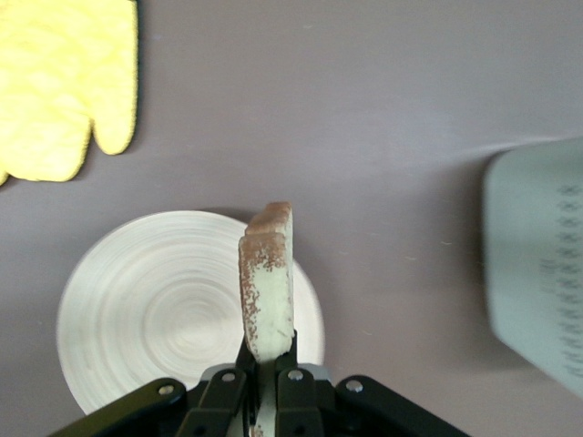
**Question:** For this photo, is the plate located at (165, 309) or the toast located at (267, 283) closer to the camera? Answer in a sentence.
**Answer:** The toast is nearer.

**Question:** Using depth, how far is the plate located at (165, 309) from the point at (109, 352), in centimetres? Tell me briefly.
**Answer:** Close to 8.5cm.

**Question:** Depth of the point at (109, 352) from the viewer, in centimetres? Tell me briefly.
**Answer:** 43.0cm from the camera.

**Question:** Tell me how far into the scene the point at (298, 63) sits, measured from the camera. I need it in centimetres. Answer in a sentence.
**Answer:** I'd estimate 41.5cm.

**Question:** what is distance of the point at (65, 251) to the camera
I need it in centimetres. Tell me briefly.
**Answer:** Close to 43.1cm.

